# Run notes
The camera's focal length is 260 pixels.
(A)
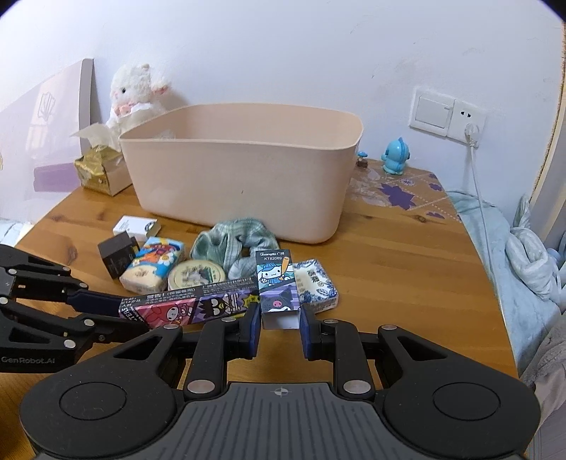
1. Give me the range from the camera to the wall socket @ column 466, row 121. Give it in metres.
The wall socket @ column 466, row 121 sits 0.398 m from the camera.
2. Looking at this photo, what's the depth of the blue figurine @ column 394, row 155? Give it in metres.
Relative to the camera, the blue figurine @ column 394, row 155 sits at a depth of 0.438 m.
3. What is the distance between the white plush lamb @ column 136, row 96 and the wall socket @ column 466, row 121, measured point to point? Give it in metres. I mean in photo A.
The distance separating the white plush lamb @ column 136, row 96 and the wall socket @ column 466, row 121 is roughly 0.675 m.
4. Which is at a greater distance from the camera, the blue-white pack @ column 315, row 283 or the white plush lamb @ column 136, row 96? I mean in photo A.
Seen from the camera, of the blue-white pack @ column 315, row 283 and the white plush lamb @ column 136, row 96 the further one is the white plush lamb.
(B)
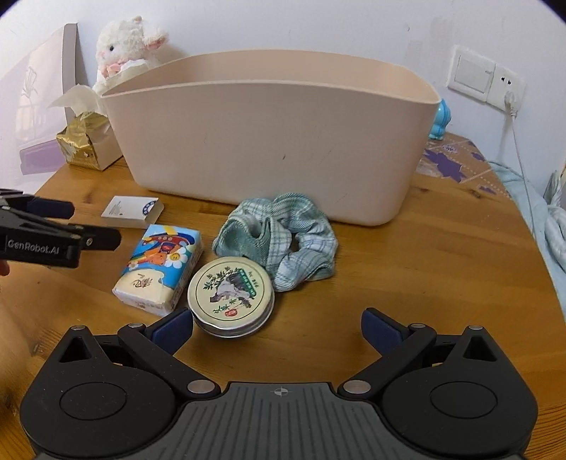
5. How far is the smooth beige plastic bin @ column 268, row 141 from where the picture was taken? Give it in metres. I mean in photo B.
The camera sees the smooth beige plastic bin @ column 268, row 141 at a depth of 0.164 m.
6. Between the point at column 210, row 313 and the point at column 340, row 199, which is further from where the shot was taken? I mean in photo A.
For the point at column 340, row 199 versus the point at column 210, row 313, the deeper object is the point at column 340, row 199.
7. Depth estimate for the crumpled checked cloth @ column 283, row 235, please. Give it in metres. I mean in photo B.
The z-distance from the camera to the crumpled checked cloth @ column 283, row 235 is 0.170 m.
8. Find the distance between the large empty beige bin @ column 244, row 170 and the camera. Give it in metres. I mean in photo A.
The image puts the large empty beige bin @ column 244, row 170 at a depth of 0.237 m.
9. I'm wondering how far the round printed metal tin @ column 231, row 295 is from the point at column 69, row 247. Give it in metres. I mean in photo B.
The vector from the point at column 69, row 247 to the round printed metal tin @ column 231, row 295 has a length of 0.109 m.
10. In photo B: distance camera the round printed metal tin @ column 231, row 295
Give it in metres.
The distance between the lens and the round printed metal tin @ column 231, row 295 is 0.154 m.
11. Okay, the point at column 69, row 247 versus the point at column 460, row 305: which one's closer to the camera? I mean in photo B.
Of the point at column 69, row 247 and the point at column 460, row 305, the lower depth value goes to the point at column 69, row 247.
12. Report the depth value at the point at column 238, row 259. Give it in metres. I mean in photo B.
The camera depth at the point at column 238, row 259 is 0.170 m.
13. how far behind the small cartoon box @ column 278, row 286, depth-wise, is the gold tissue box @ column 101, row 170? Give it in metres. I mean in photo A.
The front-to-back separation from the small cartoon box @ column 278, row 286 back to the gold tissue box @ column 101, row 170 is 0.222 m.
